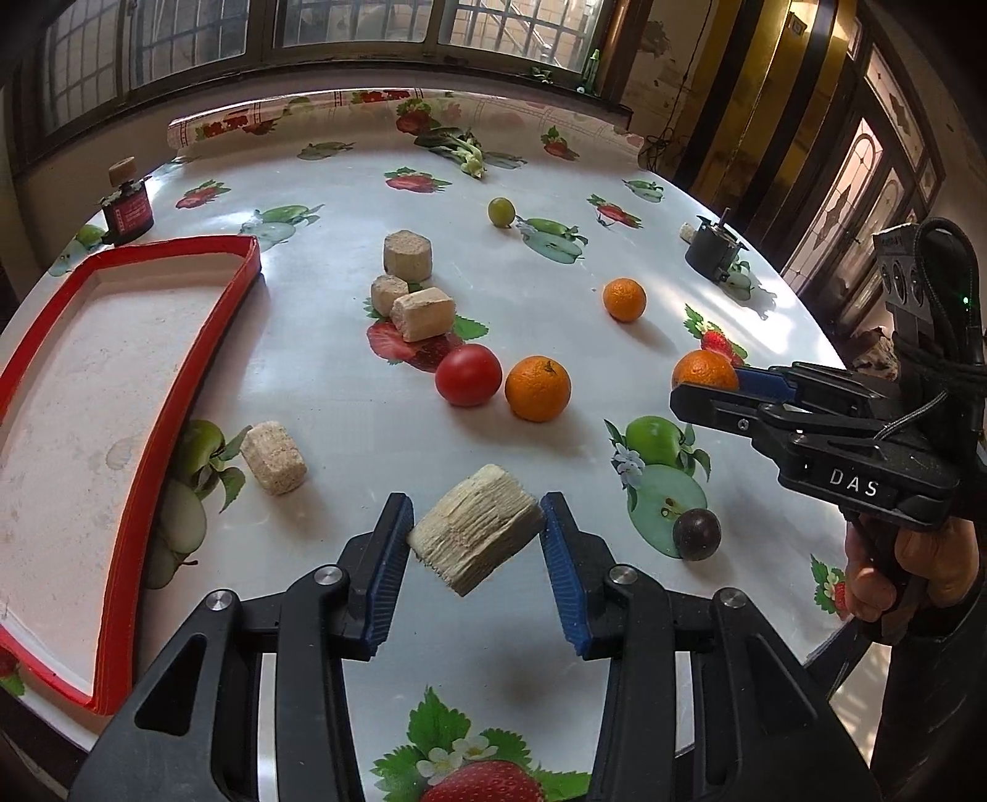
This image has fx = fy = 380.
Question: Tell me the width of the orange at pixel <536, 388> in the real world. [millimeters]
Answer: 34 mm

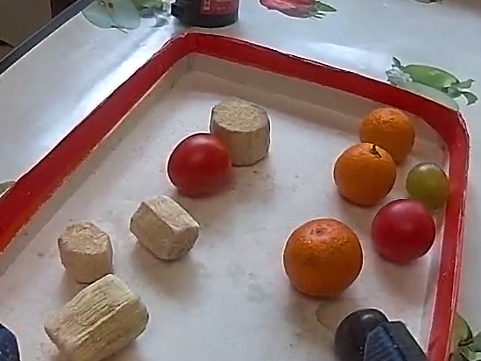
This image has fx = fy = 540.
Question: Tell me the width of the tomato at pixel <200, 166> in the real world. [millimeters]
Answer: 33 mm

